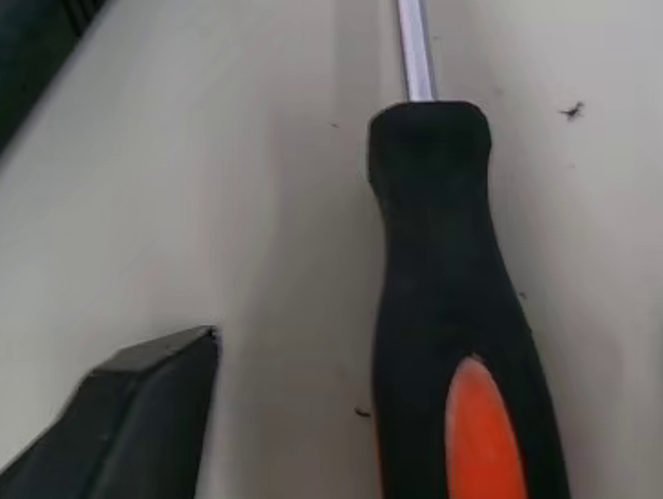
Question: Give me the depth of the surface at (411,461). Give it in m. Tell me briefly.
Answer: It's roughly 0.081 m from the lens.

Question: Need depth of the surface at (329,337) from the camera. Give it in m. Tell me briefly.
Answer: It's roughly 0.104 m from the lens.

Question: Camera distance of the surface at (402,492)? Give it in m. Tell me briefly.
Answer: The surface at (402,492) sits about 0.081 m away.

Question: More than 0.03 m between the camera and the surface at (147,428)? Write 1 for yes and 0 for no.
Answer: 1

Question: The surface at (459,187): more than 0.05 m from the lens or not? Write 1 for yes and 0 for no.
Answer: 1

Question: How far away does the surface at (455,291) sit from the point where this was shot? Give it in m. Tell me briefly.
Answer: The camera is 0.089 m from the surface at (455,291).

